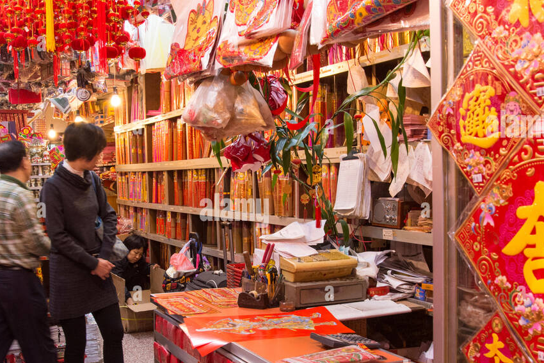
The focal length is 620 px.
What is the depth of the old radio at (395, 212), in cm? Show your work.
Edge pixels: (373, 206), (419, 206)
Real size ≈ 24.2 cm
Size in pixels = 419 − 373 = 46 px
Distance from the camera = focal length × real size ÷ size in pixels = 620 × 24.2 ÷ 46 = 326.2 cm
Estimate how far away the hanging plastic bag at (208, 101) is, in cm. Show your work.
Edge pixels: (219, 73), (219, 129)
Real size ≈ 23.9 cm
Size in pixels = 129 − 73 = 56 px
Distance from the camera = focal length × real size ÷ size in pixels = 620 × 23.9 ÷ 56 = 264.6 cm
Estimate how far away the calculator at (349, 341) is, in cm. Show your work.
Edge pixels: (313, 339), (377, 341)
Real size ≈ 21.7 cm
Size in pixels = √((377 − 313)² + (341 − 339)²) = 64 px
Distance from the camera = focal length × real size ÷ size in pixels = 620 × 21.7 ÷ 64 = 210.2 cm
